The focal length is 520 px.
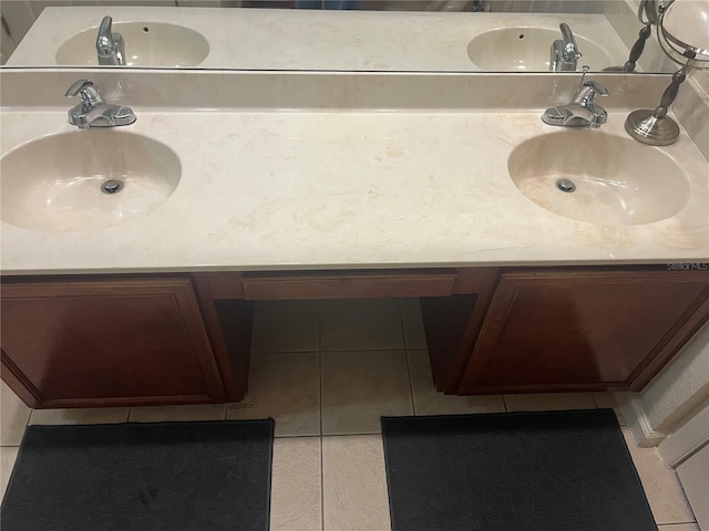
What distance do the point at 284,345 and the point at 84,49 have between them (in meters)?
1.01

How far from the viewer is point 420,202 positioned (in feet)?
3.70

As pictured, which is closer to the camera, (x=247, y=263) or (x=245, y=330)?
(x=247, y=263)

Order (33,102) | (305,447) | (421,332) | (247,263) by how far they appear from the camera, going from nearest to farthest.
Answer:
(247,263), (33,102), (305,447), (421,332)

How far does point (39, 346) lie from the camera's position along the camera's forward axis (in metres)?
1.18

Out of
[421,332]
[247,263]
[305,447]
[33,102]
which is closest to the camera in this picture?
[247,263]

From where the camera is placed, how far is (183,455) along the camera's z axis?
148cm

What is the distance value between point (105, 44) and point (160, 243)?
1.80 ft

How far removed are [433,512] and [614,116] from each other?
1.17 metres

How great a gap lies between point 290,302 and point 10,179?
920mm

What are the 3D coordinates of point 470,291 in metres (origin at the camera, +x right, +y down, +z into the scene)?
(0.26, 0.06, 1.15)

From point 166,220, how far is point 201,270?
0.47 feet

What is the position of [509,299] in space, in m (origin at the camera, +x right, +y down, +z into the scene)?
(0.34, 0.07, 1.15)

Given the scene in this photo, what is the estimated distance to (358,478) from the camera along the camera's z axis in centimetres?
146

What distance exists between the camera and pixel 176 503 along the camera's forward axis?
4.57 ft

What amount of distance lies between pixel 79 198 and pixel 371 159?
71 centimetres

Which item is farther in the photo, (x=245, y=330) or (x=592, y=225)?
(x=245, y=330)

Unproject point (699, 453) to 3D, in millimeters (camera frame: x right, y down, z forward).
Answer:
(934, 508, 1409)

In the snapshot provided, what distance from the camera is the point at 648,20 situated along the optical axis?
133 cm

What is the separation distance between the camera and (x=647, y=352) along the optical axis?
137cm

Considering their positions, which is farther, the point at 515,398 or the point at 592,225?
the point at 515,398

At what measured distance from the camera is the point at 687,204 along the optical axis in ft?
3.84

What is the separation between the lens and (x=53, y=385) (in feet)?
4.34
